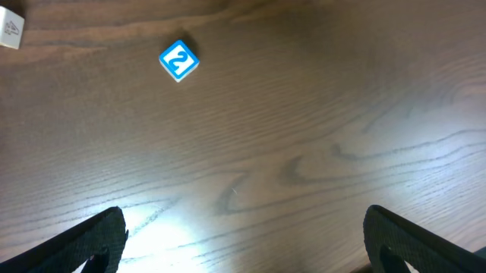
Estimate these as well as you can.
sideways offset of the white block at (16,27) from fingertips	Left: 21.2 centimeters.
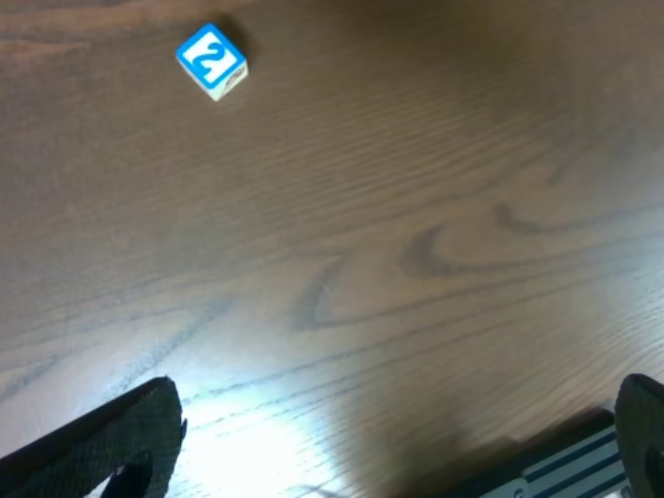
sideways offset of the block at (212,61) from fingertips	Left: 10.9 centimeters.
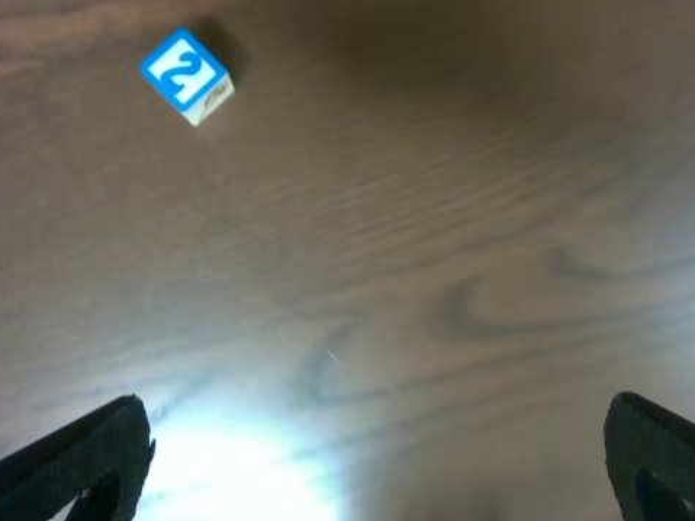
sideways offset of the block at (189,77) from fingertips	Left: 8.6 centimeters.
